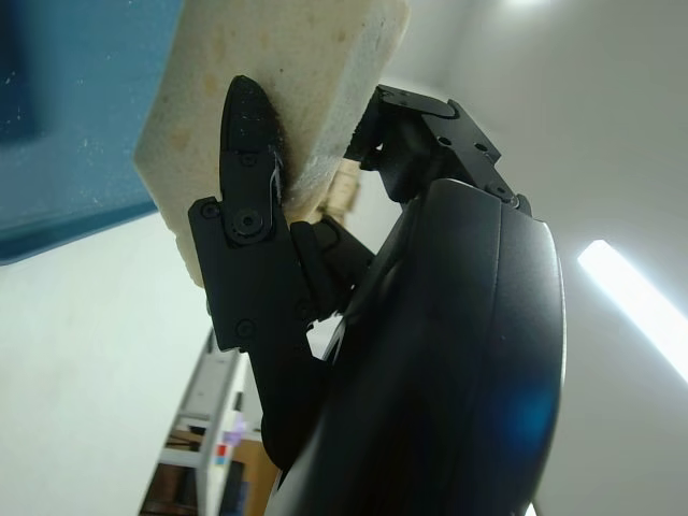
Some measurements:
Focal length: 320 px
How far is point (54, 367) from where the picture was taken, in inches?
7.3 in.

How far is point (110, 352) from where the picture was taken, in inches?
9.7 in.

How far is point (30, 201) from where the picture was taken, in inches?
5.6 in.

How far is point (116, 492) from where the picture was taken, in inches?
12.5 in.

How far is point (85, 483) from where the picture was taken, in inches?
9.7 in.

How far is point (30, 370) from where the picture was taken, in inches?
6.6 in.

